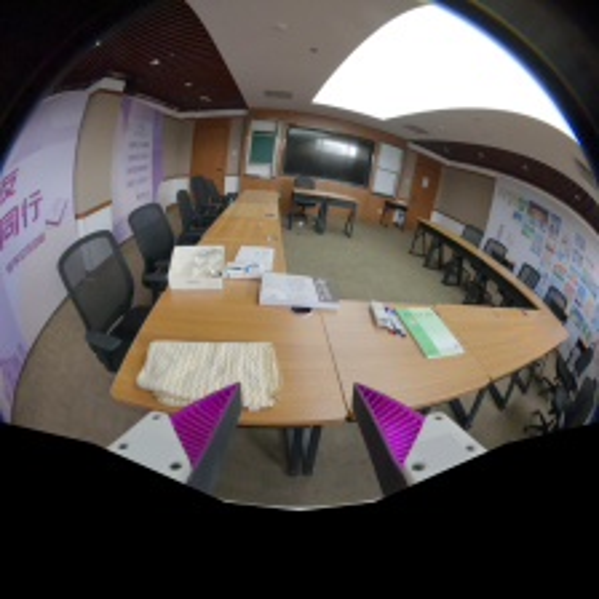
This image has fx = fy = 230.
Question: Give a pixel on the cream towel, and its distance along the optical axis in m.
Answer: [209, 370], 0.5 meters

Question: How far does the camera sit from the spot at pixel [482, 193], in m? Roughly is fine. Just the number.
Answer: 4.1

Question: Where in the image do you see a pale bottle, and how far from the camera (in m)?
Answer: Pale bottle not visible.

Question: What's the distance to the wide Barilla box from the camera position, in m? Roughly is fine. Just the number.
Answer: Not in view.

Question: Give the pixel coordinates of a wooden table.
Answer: [308, 343]

